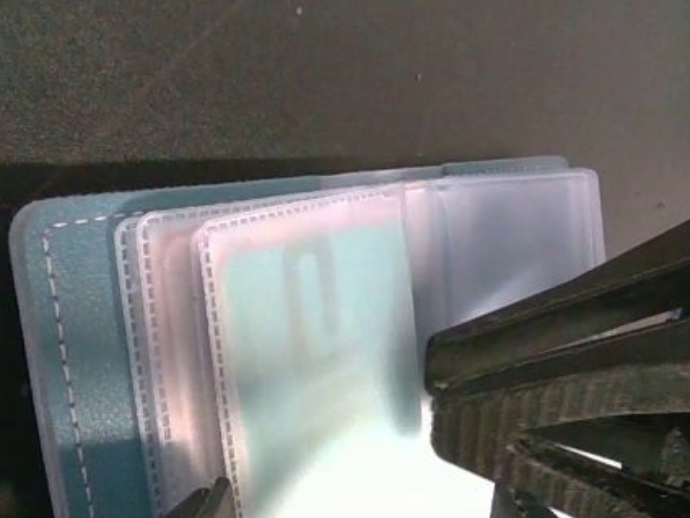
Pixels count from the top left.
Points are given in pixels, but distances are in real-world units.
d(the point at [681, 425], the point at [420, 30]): 10.7 cm
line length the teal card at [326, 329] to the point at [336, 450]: 2.3 cm
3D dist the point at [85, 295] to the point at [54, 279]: 0.5 cm
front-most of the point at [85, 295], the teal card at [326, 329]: the point at [85, 295]
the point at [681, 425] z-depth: 13.4 cm
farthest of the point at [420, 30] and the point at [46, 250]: the point at [420, 30]
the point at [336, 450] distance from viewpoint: 11.7 cm
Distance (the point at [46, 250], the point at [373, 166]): 7.5 cm
